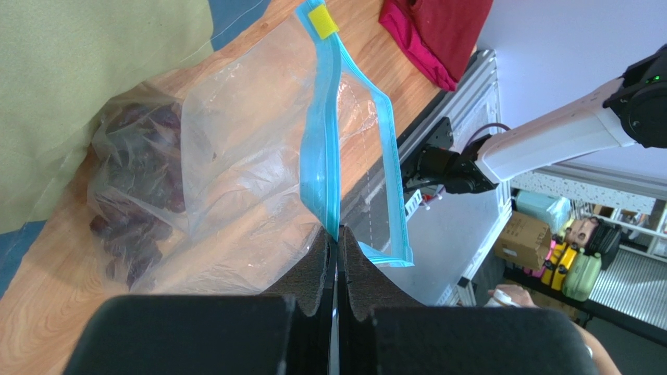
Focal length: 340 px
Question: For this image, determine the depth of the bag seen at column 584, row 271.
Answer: I'd estimate 3.393 meters.

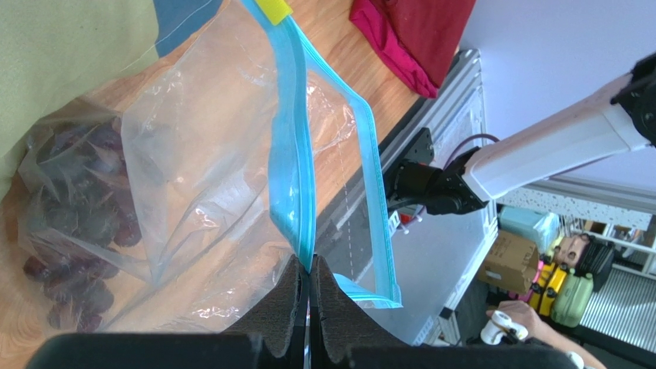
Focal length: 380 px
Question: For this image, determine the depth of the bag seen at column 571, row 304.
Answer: I'd estimate 3.476 meters.

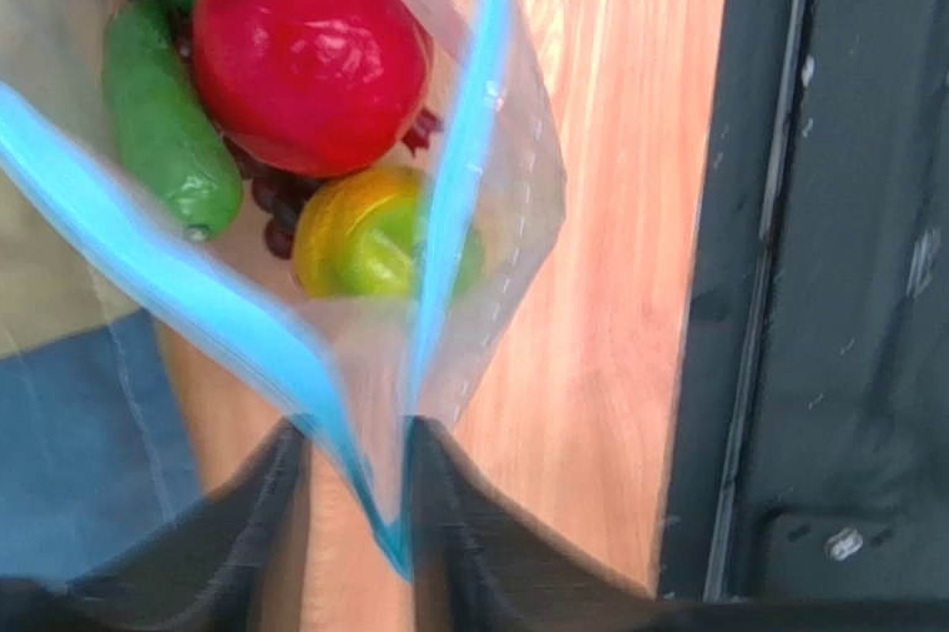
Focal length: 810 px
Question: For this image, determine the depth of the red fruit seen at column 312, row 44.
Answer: I'd estimate 0.233 meters.

